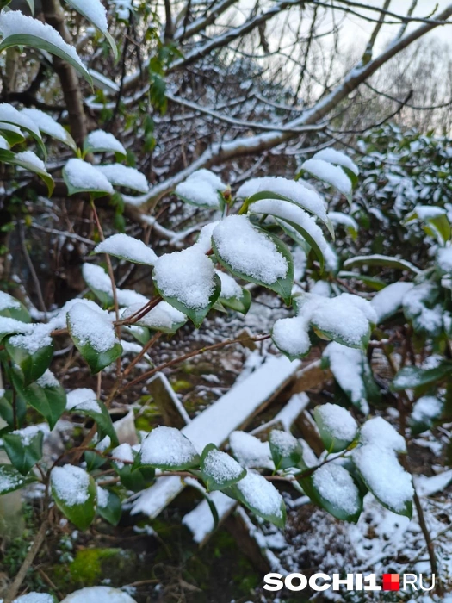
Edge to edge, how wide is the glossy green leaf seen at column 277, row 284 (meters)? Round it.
0.04 m wide.
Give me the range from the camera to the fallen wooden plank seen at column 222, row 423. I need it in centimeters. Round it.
It's 118 cm away.
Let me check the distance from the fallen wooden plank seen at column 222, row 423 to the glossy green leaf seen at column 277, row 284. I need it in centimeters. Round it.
Straight line: 80 cm.
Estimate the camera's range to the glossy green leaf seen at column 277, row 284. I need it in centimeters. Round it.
About 44 cm from the camera.
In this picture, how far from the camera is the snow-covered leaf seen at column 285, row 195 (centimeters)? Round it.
Looks like 47 cm.
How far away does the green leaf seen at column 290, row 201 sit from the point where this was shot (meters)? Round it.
The camera is 0.46 m from the green leaf seen at column 290, row 201.
